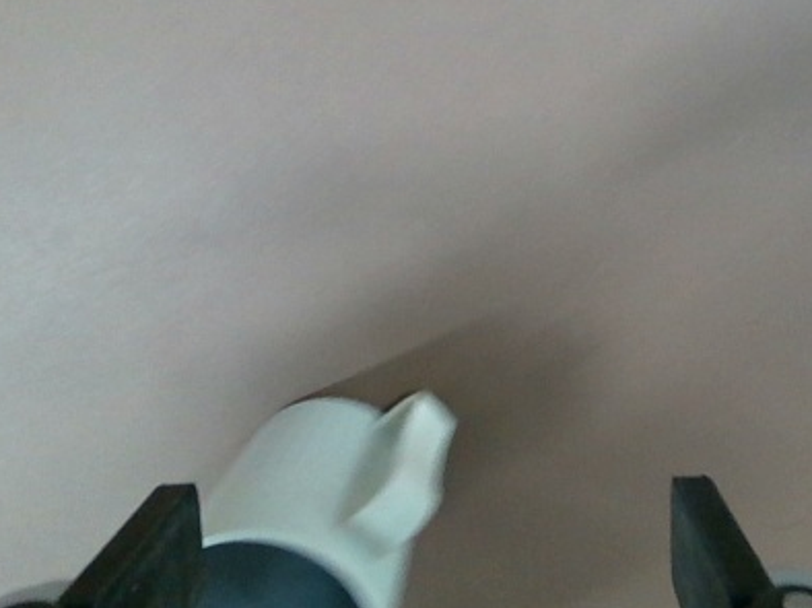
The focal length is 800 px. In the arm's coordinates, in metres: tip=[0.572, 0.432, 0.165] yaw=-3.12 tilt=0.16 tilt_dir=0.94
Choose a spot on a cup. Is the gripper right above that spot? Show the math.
Cup: at (316, 516)
Where the gripper would land: (502, 248)
Offset right in the image ≈ -0.053 m
Offset up in the image ≈ -0.063 m
Image right, in the arm's axes = (cos(yaw), sin(yaw)) = (cos(-3.12), sin(-3.12)) = (-1.000, -0.022)
Image up, in the arm's axes = (-sin(yaw), cos(yaw)) = (0.022, -1.000)
Move = offset right × image right + offset up × image up = -0.053 × (-1.000, -0.022) + (-0.063) × (0.022, -1.000) = (0.052, 0.064) m
Goal = tip + move = (0.572, 0.432) + (0.052, 0.064) = (0.624, 0.496) m
Length of the move = √(0.052² + 0.064²) = 0.082 m
Lined up (within 0.02 m)? 0.082 ≥ 0.02, so no
